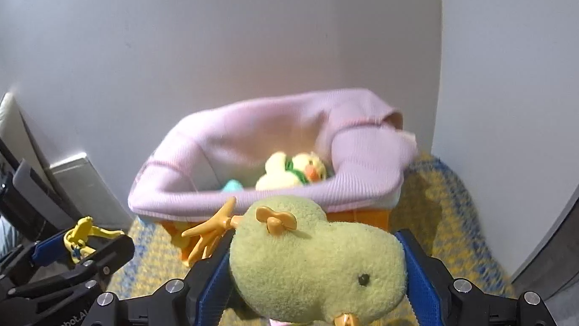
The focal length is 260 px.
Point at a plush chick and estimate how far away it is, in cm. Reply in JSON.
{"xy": [284, 171], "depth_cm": 35.5}
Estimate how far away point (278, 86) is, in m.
0.451
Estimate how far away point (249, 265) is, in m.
0.085
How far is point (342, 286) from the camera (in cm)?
8.1
